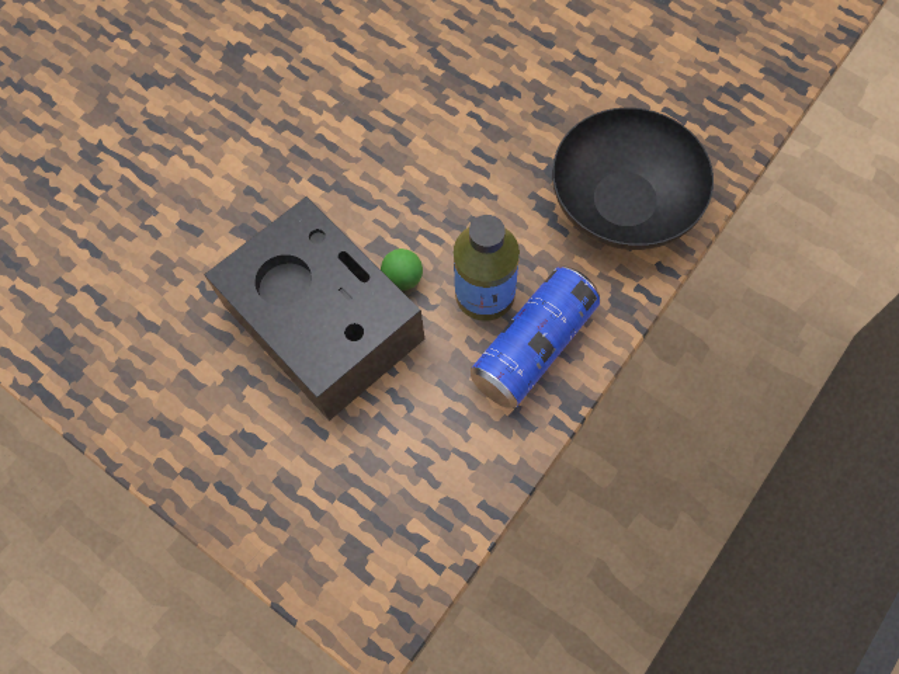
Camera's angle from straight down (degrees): 22°
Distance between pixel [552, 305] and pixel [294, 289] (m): 0.232 m
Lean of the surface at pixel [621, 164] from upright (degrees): 66°
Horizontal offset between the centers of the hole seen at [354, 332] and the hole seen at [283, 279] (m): 0.082 m
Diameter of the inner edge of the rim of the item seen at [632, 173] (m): 0.150 m
